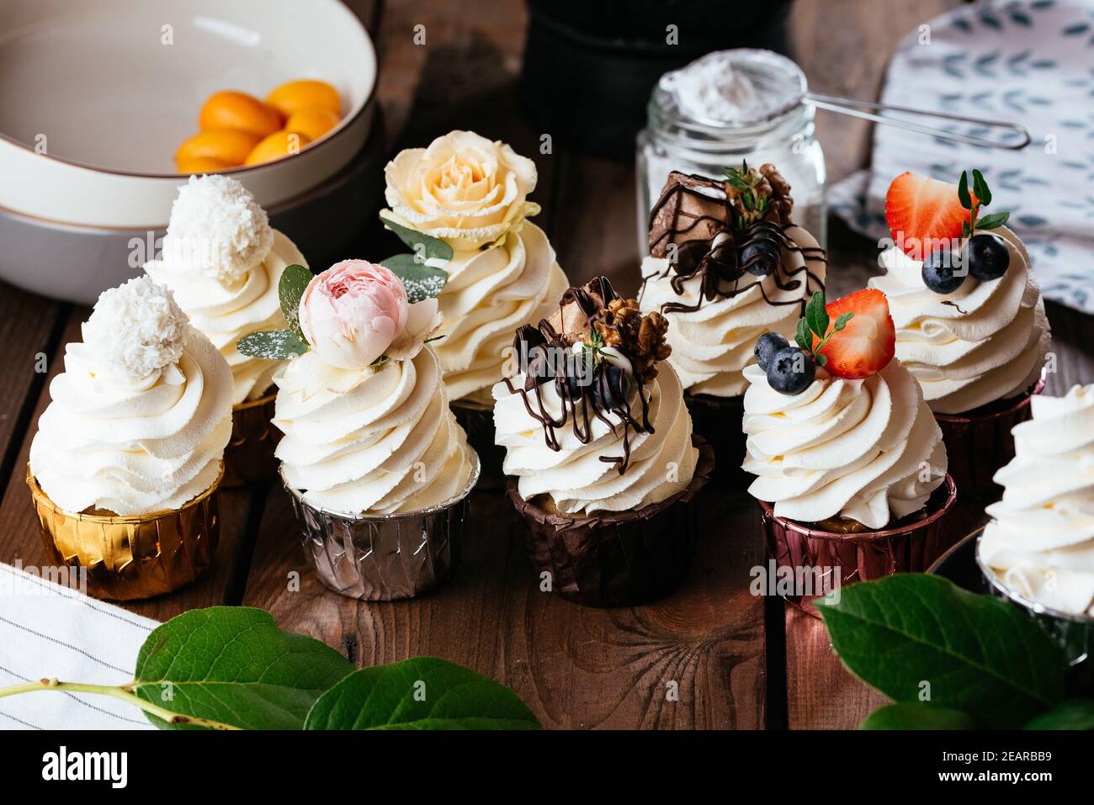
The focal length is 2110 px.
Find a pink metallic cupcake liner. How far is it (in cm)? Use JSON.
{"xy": [857, 547], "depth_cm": 70.6}
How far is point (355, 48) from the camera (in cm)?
95.2
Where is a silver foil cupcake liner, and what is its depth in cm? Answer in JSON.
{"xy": [384, 546], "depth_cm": 72.2}
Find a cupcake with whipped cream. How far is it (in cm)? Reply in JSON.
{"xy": [371, 434], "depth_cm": 70.2}
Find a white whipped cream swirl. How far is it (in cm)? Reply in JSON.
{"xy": [842, 447], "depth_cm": 69.4}
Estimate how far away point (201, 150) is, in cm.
90.7
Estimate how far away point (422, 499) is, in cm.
71.7
